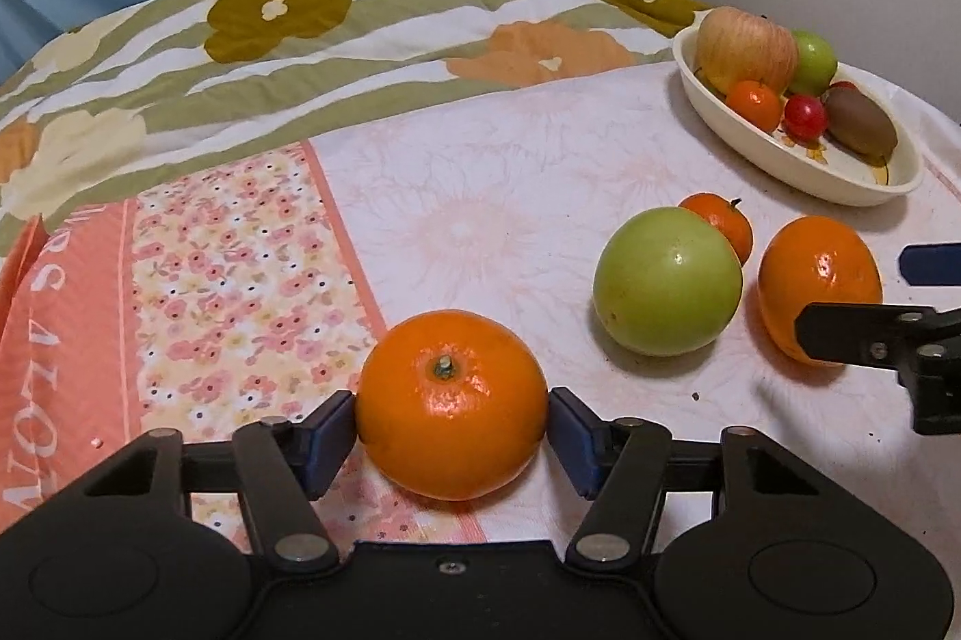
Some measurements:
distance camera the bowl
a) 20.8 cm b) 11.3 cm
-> a) 20.8 cm
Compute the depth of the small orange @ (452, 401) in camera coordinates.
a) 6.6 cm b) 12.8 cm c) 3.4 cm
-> b) 12.8 cm
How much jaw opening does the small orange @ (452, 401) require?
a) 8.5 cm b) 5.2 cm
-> b) 5.2 cm
